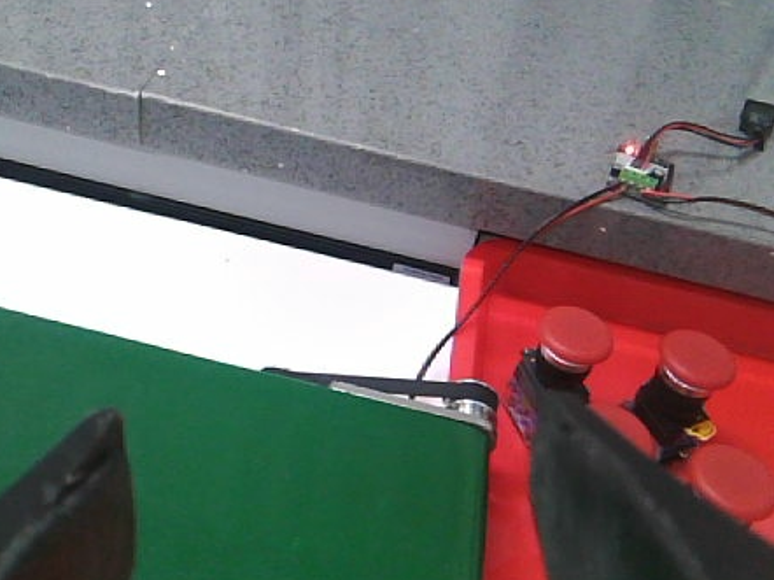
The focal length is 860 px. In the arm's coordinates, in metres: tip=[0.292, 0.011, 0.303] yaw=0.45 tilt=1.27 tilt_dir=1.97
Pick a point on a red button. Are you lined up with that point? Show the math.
Red button: at (575, 335)
Spot straight below the gripper: below the picture
Gap right in the picture: about 0.148 m
Gap up in the picture: about 0.238 m
Picture right, in the arm's axes = (cos(yaw), sin(yaw)) = (cos(0.45), sin(0.45)) = (0.900, 0.435)
Picture up, in the arm's axes = (-sin(yaw), cos(yaw)) = (-0.435, 0.900)
Move = gap right * picture right + gap up * picture up = 0.148 * (0.900, 0.435) + 0.238 * (-0.435, 0.900) = (0.030, 0.279) m
New position = tip + move = (0.292, 0.011) + (0.030, 0.279) = (0.322, 0.290) m
Distance to move = sqrt(0.030^2 + 0.279^2) = 0.281 m
Lined up (within 0.02 m)? 0.281 >= 0.02, so no
